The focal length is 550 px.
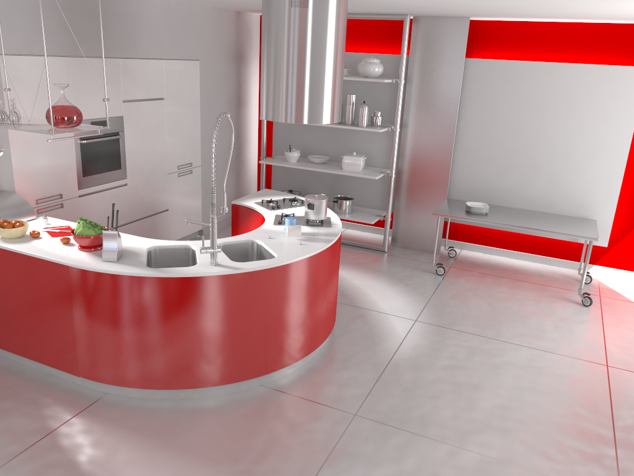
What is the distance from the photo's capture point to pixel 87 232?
3430 mm

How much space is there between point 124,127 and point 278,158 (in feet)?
6.82

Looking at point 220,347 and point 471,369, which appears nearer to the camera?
point 220,347

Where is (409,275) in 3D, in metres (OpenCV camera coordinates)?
(0.97, 0.39, 5.78)

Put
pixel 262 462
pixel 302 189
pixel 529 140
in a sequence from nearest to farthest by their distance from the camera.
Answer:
pixel 262 462 < pixel 529 140 < pixel 302 189

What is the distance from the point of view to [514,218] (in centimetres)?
556

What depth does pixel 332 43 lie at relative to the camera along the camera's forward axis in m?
3.99

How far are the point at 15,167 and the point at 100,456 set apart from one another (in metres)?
2.39

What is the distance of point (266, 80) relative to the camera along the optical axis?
162 inches

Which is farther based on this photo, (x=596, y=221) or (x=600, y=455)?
(x=596, y=221)

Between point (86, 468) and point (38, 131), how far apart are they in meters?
1.92

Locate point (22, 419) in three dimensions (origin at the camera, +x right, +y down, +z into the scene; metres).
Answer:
(-1.75, 1.08, 3.26)

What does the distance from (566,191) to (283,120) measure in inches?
131

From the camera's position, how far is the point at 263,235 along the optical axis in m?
3.99

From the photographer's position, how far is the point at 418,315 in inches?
192

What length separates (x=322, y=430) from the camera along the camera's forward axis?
130 inches

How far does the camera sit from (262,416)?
3.40m

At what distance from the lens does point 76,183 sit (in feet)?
15.6

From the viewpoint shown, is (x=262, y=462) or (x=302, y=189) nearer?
(x=262, y=462)

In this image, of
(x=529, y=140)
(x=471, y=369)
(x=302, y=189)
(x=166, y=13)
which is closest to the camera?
(x=471, y=369)

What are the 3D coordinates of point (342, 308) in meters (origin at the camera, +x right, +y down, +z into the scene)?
(0.22, 0.64, 4.92)

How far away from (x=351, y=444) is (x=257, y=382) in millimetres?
822

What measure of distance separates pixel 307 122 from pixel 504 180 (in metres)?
2.85
